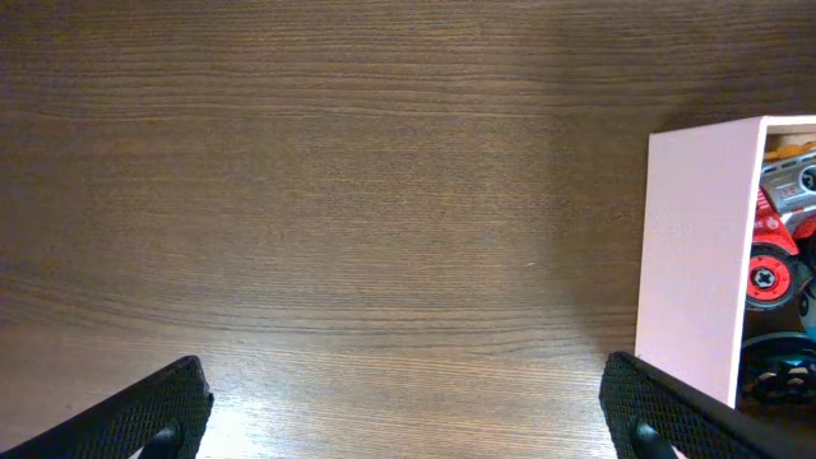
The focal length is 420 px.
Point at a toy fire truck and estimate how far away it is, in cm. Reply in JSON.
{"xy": [783, 247], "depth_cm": 21.1}
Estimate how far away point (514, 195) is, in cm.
28.5
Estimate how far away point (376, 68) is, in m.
0.28
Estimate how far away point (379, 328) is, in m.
0.31
